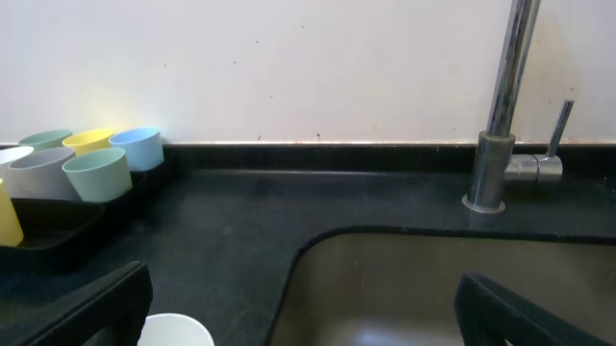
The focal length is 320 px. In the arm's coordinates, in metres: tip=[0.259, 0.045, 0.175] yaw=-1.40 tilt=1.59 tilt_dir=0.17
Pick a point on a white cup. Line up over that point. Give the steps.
White cup: at (169, 330)
Spot straight below the gripper: below the picture
Error right in the picture ≈ -0.092 m
Error up in the picture ≈ 0.048 m
Picture right, in the arm's axes = (cos(yaw), sin(yaw)) = (cos(-1.40), sin(-1.40)) = (0.170, -0.985)
Picture up, in the arm's axes = (-sin(yaw), cos(yaw)) = (0.985, 0.170)
Move = error right · picture right + error up · picture up = -0.092 · (0.170, -0.985) + 0.048 · (0.985, 0.170) = (0.032, 0.099) m
Target = tip + move = (0.259, 0.045) + (0.032, 0.099) = (0.291, 0.144) m
Length of the move = √(0.032² + 0.099²) = 0.104 m
Already lined up (within 0.02 m)? 0.104 ≥ 0.02, so no
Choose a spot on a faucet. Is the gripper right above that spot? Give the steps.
Faucet: at (499, 166)
Spot straight below the gripper: below the picture
Error right in the picture ≈ 0.206 m
Error up in the picture ≈ 0.255 m
Picture right, in the arm's axes = (cos(yaw), sin(yaw)) = (cos(-1.40), sin(-1.40)) = (0.170, -0.985)
Picture up, in the arm's axes = (-sin(yaw), cos(yaw)) = (0.985, 0.170)
Move = error right · picture right + error up · picture up = 0.206 · (0.170, -0.985) + 0.255 · (0.985, 0.170) = (0.286, -0.160) m
Target = tip + move = (0.259, 0.045) + (0.286, -0.160) = (0.545, -0.115) m
Length of the move = √(0.286² + (-0.160)²) = 0.328 m
Lined up (within 0.02 m)? 0.328 ≥ 0.02, so no
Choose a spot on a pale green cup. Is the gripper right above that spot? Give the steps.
Pale green cup: at (97, 171)
Spot straight below the gripper: below the picture
Error right in the picture ≈ -0.278 m
Error up in the picture ≈ 0.273 m
Picture right, in the arm's axes = (cos(yaw), sin(yaw)) = (cos(-1.40), sin(-1.40)) = (0.170, -0.985)
Picture up, in the arm's axes = (-sin(yaw), cos(yaw)) = (0.985, 0.170)
Move = error right · picture right + error up · picture up = -0.278 · (0.170, -0.985) + 0.273 · (0.985, 0.170) = (0.222, 0.320) m
Target = tip + move = (0.259, 0.045) + (0.222, 0.320) = (0.481, 0.365) m
Length of the move = √(0.222² + 0.320²) = 0.389 m
Lined up (within 0.02 m)? 0.389 ≥ 0.02, so no
